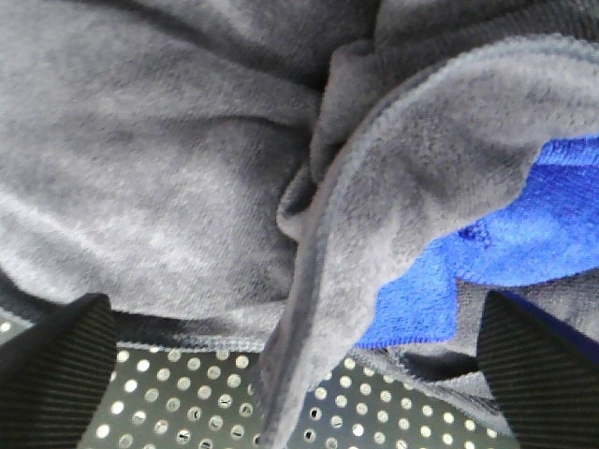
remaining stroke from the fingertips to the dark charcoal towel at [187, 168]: 1.6 in
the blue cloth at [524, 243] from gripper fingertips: 3.4 in
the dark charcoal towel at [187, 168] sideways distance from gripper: left 1.4 in
